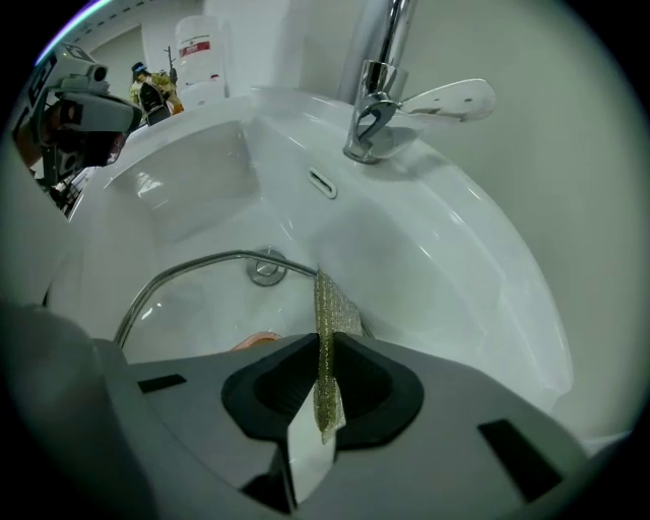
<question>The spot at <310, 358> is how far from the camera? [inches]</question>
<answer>3.6in</answer>
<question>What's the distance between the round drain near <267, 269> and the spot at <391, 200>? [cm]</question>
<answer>20.1cm</answer>
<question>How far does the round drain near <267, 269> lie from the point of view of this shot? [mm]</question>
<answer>237mm</answer>
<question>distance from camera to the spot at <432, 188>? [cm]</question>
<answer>15.0cm</answer>
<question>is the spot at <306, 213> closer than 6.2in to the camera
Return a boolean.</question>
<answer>false</answer>
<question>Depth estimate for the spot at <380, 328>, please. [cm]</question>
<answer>18.9cm</answer>
